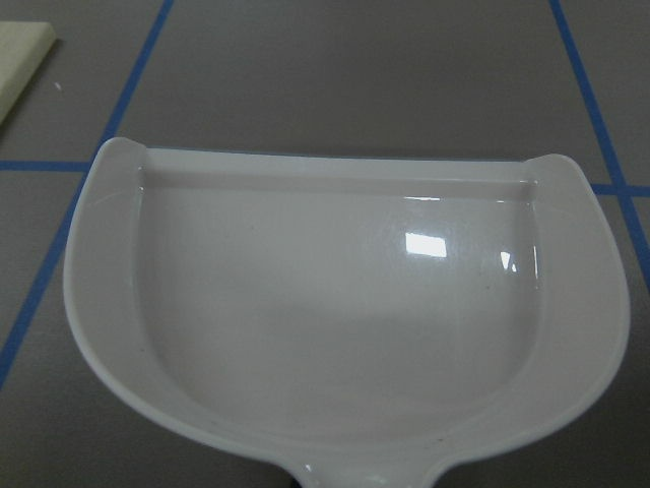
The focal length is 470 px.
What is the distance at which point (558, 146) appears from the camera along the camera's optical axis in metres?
0.371

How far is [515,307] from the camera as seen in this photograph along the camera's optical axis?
267 mm

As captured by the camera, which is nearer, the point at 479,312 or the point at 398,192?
the point at 479,312

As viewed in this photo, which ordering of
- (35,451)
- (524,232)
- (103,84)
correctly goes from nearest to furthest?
(35,451)
(524,232)
(103,84)

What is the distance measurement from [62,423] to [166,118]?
9.58 inches

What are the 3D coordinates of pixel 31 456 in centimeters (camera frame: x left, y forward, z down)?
(15.8, 25.3, 11.3)

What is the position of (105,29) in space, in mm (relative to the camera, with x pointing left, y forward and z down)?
(216, 461, -212)

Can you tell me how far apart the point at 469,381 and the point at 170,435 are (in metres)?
0.165

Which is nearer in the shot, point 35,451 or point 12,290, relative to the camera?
point 35,451

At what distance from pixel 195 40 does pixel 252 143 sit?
0.153 metres

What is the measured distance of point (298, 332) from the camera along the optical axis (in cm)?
25.7

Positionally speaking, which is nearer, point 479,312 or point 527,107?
point 479,312

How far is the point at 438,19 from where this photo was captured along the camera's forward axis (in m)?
0.464

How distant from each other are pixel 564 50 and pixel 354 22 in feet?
0.649

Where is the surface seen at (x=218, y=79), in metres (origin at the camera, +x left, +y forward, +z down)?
(0.094, 0.418, -0.148)

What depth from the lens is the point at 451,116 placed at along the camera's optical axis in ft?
1.280

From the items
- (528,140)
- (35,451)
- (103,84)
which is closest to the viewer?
(35,451)

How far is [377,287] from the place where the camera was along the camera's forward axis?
26.6 cm

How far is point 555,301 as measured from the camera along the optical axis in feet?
0.867

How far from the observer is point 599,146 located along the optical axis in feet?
1.217

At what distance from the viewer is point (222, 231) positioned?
0.944 feet

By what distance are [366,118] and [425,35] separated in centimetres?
12.9

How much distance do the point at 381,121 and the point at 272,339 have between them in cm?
21.4
